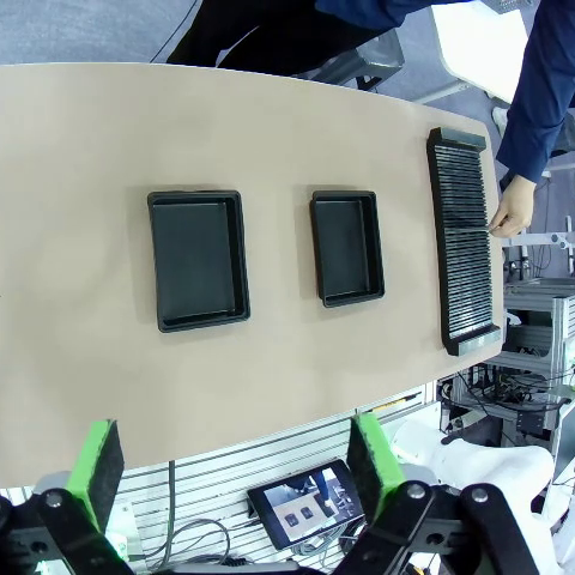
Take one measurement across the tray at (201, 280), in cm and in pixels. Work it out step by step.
Real span ≈ 18.8 cm
Edge pixels: (193, 192), (204, 326)
Apparent span = √((204 - 193)² + (326 - 192)²) = 134 px
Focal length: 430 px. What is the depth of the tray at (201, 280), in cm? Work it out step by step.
Distance from the camera = focal length × real span / apparent span = 430 × 18.8 / 134 = 60.3 cm
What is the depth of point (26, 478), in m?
0.531
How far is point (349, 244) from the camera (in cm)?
73.8
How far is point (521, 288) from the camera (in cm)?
190.2
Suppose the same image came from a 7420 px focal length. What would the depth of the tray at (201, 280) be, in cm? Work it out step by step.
Distance from the camera = focal length × real span / apparent span = 7420 × 18.8 / 134 = 1041.0 cm
